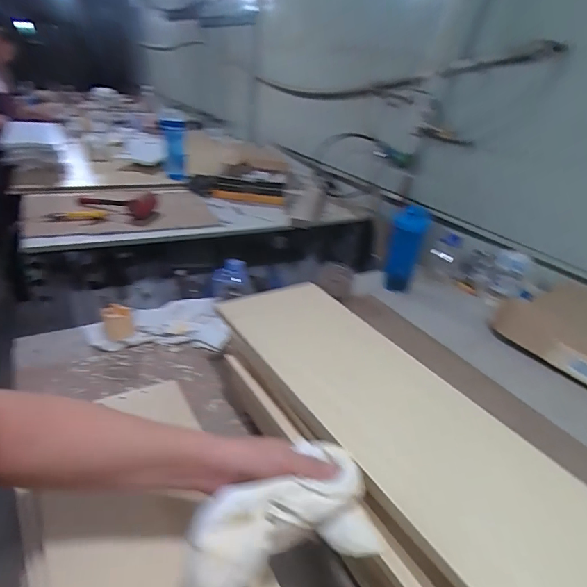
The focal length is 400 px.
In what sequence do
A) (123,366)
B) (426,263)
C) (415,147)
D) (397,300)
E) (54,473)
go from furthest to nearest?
(415,147) > (426,263) > (397,300) > (123,366) > (54,473)

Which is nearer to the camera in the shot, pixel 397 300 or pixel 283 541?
pixel 283 541

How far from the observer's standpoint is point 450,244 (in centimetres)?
127.0

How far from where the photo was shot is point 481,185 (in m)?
1.512

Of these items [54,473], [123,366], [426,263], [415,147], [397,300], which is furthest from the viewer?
[415,147]

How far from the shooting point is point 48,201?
1.671 m

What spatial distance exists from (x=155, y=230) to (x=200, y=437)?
117.9 cm

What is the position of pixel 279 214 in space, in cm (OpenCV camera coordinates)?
(-6.3, -34.3, 175.0)

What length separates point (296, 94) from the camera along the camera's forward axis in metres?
2.494

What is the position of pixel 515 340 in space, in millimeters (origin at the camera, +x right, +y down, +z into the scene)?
(520, 112, 971)

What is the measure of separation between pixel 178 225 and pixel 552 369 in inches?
47.75

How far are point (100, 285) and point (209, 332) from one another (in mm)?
1143

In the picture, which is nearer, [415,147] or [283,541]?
[283,541]

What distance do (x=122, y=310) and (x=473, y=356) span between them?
815 millimetres

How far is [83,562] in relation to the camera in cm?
40.6

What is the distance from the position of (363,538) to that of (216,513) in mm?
131

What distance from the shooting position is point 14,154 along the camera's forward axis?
179.5 cm

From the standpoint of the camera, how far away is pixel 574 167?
1.302 meters

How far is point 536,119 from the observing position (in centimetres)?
125.1

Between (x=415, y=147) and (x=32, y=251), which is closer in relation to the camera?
(x=32, y=251)

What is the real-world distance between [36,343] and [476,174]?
4.793 ft

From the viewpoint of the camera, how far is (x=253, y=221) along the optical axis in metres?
1.667

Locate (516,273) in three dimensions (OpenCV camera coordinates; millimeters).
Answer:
(649, -58, 1209)
